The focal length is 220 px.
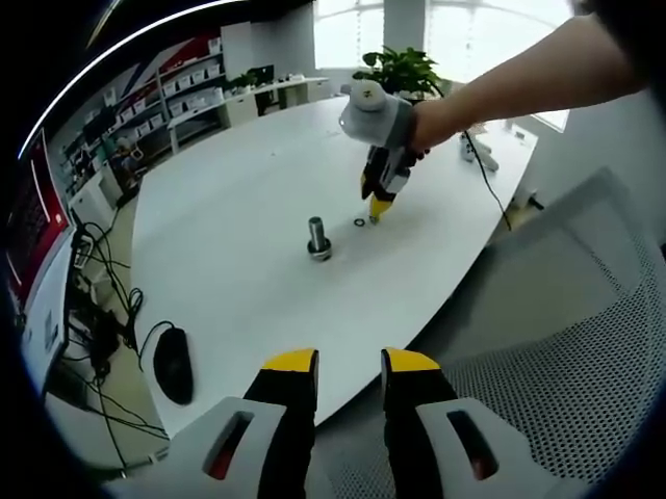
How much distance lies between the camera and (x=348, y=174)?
49.3cm

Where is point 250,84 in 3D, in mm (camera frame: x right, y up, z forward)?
(-1443, 2535, 2354)

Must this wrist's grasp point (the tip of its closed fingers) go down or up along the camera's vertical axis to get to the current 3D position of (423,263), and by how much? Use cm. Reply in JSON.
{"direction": "up", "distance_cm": 3.5}

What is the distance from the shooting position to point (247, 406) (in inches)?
2.16

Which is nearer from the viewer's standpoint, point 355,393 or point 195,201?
point 355,393

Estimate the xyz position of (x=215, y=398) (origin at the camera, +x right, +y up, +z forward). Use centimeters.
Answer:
(-16.3, -18.2, 19.4)

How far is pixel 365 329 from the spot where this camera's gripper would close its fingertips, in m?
0.15

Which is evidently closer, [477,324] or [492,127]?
[477,324]

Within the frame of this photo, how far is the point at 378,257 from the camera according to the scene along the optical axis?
0.33m

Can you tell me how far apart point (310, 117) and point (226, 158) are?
45.1cm

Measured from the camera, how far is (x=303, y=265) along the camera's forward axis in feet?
1.07

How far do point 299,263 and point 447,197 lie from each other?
34.2 cm

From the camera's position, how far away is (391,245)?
347 mm

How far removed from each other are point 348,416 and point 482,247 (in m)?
0.34

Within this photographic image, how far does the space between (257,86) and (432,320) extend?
394.2cm

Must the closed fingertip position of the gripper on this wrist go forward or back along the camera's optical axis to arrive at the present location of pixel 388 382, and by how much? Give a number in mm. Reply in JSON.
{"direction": "back", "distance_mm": 46}

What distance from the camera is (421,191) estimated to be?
44.6 cm

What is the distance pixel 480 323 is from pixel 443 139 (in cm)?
24.6

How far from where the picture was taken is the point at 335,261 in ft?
1.08

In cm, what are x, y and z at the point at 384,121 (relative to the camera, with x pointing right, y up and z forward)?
(4.1, 14.2, 20.4)

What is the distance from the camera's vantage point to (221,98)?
7.197 feet

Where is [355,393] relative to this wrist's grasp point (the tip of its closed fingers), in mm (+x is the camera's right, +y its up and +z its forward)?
(13, -107, 87)

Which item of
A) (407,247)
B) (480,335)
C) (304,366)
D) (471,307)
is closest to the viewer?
(304,366)

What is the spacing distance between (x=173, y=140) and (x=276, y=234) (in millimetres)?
4297

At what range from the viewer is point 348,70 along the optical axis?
2.80 metres

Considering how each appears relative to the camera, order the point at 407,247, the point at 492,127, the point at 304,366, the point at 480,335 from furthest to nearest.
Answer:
1. the point at 492,127
2. the point at 407,247
3. the point at 480,335
4. the point at 304,366

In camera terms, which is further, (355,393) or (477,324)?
(477,324)
